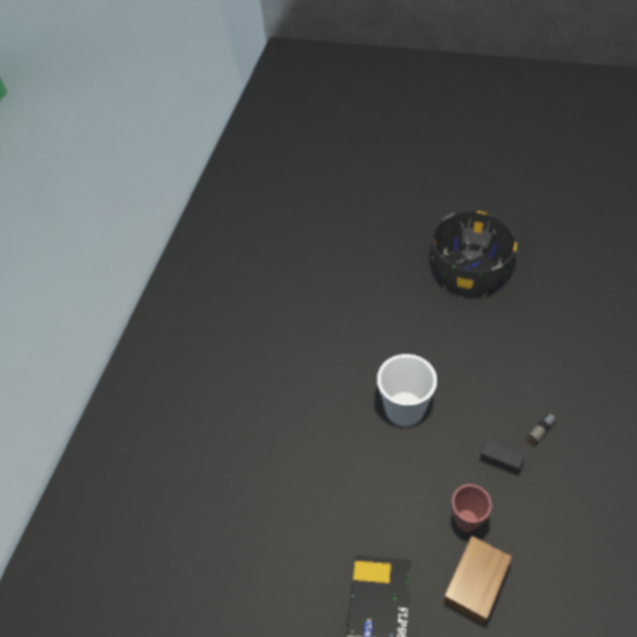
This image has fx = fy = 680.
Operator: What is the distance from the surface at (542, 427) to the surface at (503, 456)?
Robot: 2.9 inches
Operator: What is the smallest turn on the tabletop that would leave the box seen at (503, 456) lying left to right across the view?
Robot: 27°
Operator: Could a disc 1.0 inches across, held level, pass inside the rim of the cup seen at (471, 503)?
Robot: yes
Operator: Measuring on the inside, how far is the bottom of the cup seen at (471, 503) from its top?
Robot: 2.1 inches
